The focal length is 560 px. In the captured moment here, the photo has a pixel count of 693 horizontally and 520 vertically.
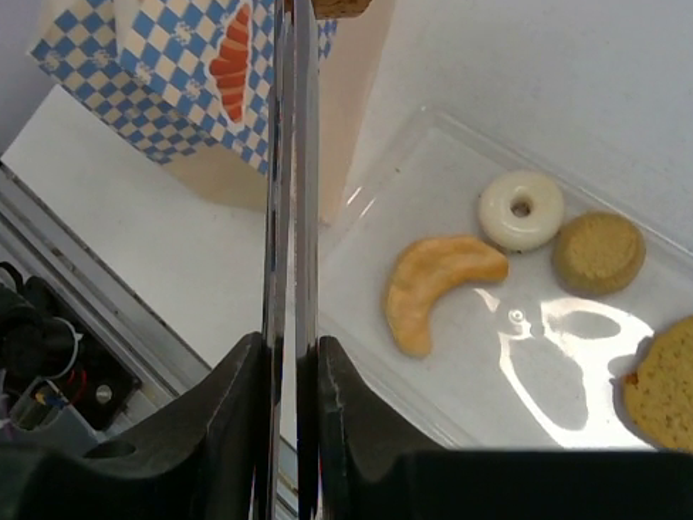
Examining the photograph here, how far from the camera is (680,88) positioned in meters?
0.493

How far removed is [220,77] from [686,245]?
38.4 cm

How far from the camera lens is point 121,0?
0.998 feet

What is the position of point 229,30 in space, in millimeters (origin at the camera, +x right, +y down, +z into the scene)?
(-75, -146, 355)

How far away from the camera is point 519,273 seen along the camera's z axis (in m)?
0.490

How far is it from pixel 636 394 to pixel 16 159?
726 mm

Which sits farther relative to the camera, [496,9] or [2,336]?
[496,9]

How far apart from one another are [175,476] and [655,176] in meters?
0.516

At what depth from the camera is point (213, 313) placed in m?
0.559

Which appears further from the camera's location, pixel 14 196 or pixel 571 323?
pixel 14 196

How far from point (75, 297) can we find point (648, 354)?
56.8cm

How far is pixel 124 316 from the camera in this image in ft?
1.945

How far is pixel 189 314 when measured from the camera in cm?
56.5

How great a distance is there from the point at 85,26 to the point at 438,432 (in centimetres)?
40.0

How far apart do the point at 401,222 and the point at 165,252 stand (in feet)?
0.838

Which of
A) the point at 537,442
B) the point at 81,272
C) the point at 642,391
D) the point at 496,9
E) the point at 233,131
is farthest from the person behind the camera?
the point at 81,272

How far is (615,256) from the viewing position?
0.436 meters

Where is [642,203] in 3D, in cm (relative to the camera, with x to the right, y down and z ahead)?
(24.6, -4.6, 47.8)

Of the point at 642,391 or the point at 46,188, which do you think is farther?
the point at 46,188

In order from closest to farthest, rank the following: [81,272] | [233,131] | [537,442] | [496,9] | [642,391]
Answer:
1. [233,131]
2. [642,391]
3. [537,442]
4. [496,9]
5. [81,272]

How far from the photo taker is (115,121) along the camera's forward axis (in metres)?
0.415

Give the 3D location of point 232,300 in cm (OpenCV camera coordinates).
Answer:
(-11.6, 4.1, 55.6)

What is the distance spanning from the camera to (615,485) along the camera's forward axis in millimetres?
32
